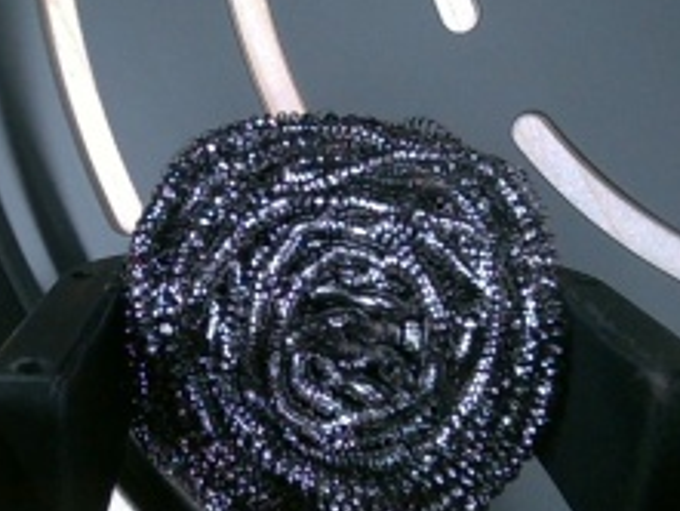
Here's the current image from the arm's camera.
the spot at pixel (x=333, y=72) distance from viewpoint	14.2 cm
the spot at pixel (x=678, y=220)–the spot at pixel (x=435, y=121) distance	5.3 cm
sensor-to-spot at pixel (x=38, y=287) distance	14.0 cm
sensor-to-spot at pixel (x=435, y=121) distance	14.2 cm
